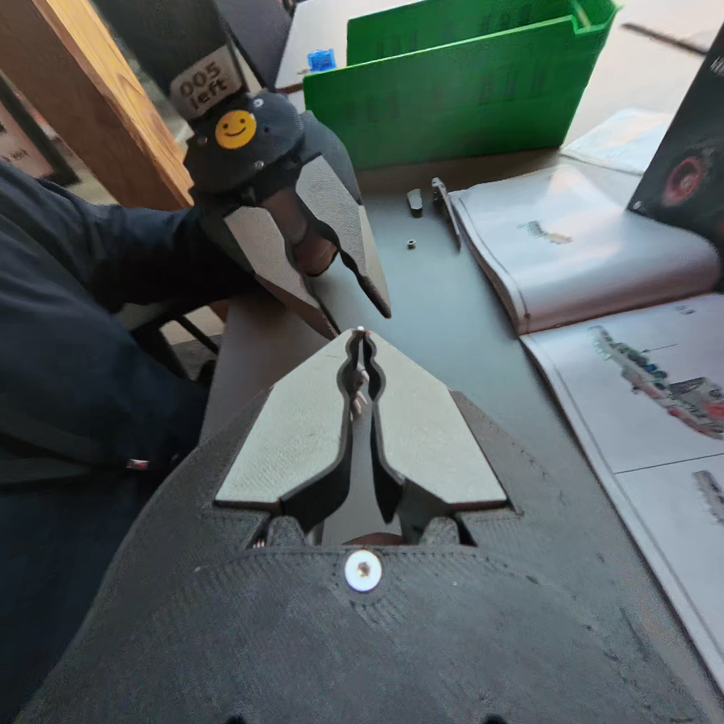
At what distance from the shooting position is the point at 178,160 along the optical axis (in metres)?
0.863

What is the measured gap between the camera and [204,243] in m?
0.298

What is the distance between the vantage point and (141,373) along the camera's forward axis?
12.06 inches

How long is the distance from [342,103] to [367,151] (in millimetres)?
55

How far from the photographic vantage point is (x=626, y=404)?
0.173 metres

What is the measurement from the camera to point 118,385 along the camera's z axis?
27.3 centimetres

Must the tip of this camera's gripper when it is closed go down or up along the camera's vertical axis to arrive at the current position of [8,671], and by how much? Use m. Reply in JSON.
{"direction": "down", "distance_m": 0.188}

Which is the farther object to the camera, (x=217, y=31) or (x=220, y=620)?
(x=217, y=31)

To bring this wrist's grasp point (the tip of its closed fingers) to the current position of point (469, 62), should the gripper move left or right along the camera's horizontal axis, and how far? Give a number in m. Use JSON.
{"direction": "right", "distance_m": 0.100}

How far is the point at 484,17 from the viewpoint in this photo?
0.388 meters

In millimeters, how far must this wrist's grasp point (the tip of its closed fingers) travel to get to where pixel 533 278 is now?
145

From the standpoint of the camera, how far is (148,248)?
321 mm

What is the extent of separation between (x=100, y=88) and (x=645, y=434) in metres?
1.068

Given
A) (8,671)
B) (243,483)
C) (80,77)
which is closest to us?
(243,483)

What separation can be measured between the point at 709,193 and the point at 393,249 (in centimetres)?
21.6

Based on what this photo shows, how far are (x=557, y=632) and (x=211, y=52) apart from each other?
0.792 ft

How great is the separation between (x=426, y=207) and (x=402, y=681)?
0.355 metres

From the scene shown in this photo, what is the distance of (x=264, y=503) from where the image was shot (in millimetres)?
64

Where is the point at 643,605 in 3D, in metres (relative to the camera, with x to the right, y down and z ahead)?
(0.121, 0.105, 0.131)

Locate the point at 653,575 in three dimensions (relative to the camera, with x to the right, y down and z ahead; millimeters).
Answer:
(130, 95, 135)

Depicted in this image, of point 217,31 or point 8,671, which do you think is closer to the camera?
point 217,31

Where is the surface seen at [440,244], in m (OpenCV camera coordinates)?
(0.074, -0.110, 0.286)

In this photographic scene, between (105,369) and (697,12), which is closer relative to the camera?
(105,369)

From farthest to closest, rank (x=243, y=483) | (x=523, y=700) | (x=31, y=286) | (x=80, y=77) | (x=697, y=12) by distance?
(x=80, y=77), (x=697, y=12), (x=31, y=286), (x=243, y=483), (x=523, y=700)

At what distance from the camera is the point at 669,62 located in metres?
0.382

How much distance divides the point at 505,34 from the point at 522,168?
0.358 ft

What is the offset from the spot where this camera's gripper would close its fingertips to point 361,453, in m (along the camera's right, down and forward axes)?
(0.000, 0.073, 0.041)
